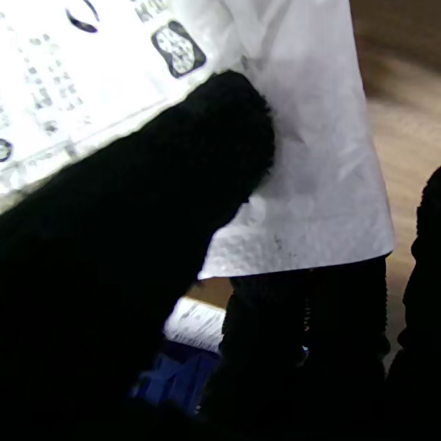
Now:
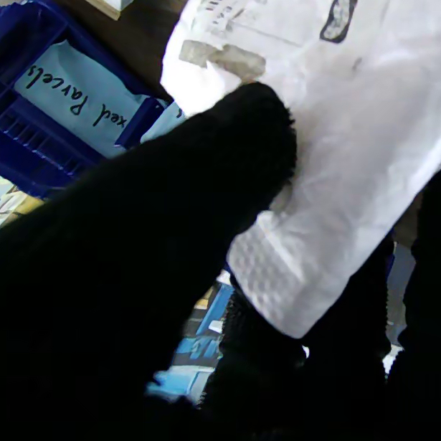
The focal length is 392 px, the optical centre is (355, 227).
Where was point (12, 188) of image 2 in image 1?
out of view
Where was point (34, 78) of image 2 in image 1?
out of view
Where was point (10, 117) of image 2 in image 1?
out of view
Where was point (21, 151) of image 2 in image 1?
out of view
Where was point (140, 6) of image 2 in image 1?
out of view
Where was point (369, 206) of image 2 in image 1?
moved
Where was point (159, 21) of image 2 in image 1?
out of view
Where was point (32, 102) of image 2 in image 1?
out of view
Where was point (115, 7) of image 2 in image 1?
out of view
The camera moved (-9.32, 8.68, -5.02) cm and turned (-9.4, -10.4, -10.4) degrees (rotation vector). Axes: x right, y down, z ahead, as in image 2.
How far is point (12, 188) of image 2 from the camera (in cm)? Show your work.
Match in image 1: out of view, so can't triangulate
Depth ≈ 61.4 cm
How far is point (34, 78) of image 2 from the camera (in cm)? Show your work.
Match in image 1: out of view, so can't triangulate
Depth ≈ 38.1 cm
